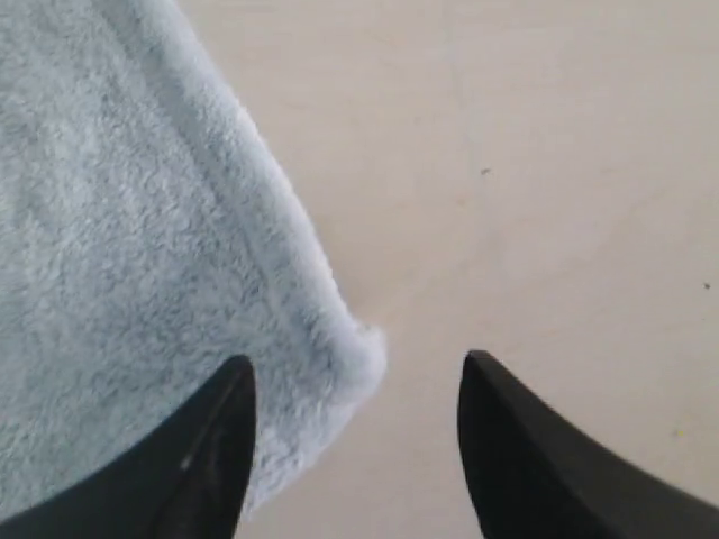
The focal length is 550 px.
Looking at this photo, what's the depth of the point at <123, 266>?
about 0.181m
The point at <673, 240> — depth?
about 0.173m
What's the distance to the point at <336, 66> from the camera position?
about 0.175m
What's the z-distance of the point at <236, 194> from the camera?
about 0.176m
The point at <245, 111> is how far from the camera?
about 0.178m
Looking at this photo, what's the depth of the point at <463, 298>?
about 0.179m
